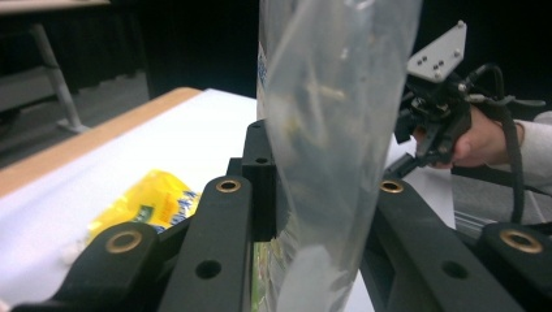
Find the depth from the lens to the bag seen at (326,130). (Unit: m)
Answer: ~0.063 meters.
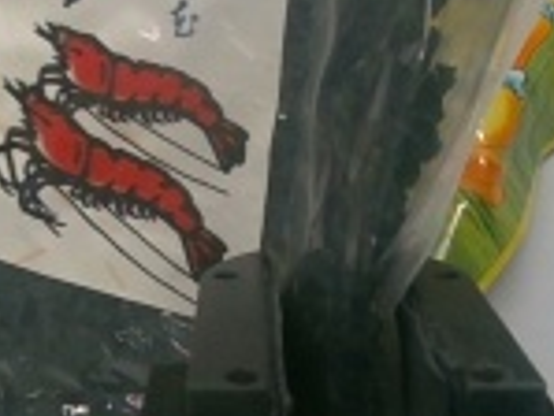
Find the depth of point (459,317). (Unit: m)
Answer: ~0.086 meters.
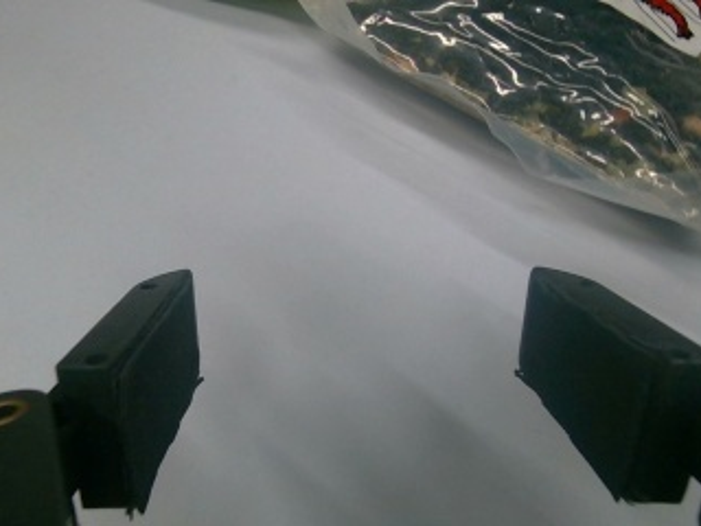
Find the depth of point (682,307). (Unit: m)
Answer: ~0.144 meters.
